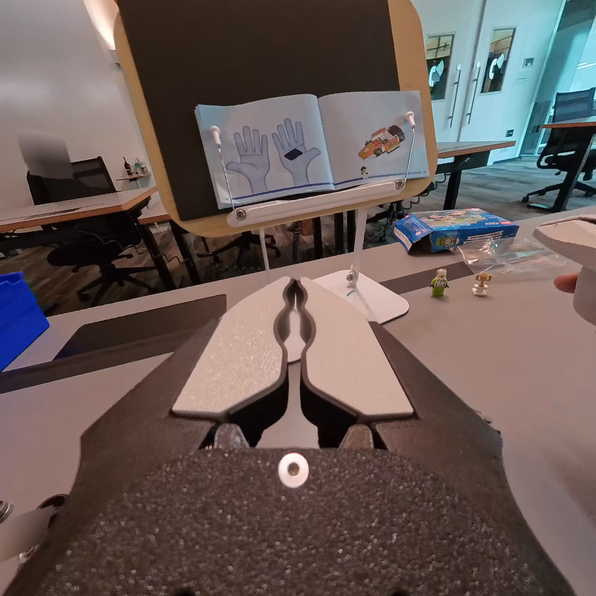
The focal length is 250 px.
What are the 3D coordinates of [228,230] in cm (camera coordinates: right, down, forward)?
(-7.9, -7.7, 28.4)

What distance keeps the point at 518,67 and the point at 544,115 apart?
993 mm

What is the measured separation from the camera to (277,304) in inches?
4.10

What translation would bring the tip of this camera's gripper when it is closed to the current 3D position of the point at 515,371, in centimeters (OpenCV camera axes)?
(23.0, 8.6, 11.9)

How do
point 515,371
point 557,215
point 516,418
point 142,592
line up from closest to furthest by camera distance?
point 142,592
point 516,418
point 515,371
point 557,215

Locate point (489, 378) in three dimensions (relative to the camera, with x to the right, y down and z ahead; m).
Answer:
(0.198, 0.083, 0.259)

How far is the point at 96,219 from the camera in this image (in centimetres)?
142.6

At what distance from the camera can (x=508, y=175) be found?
409.0 cm

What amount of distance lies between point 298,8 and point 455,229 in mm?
415

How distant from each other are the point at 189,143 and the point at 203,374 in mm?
276

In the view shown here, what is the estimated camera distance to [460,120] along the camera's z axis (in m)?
4.402

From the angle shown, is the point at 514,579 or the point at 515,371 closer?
the point at 514,579

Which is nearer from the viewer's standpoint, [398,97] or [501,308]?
[398,97]

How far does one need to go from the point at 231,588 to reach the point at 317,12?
0.430m

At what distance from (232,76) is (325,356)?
32.0 cm

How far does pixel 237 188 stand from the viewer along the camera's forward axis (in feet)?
0.886

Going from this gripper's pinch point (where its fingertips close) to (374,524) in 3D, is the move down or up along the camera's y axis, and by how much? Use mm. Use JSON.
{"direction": "down", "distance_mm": 48}

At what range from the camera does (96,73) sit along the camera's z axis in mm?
3125

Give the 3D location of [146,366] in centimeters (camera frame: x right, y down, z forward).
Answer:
(-20.2, 9.2, 33.5)

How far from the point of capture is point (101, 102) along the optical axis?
10.689ft

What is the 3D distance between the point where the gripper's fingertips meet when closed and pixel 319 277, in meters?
0.347

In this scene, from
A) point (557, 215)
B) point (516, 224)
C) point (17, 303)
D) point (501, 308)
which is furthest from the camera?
point (557, 215)

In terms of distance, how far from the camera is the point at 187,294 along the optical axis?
49.4cm

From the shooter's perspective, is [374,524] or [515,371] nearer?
[374,524]

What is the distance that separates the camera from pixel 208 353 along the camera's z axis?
7.9 centimetres

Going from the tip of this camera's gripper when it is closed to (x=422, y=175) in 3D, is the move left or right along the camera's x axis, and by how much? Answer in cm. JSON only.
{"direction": "right", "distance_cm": 16.1}

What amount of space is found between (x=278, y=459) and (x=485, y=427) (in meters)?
0.221
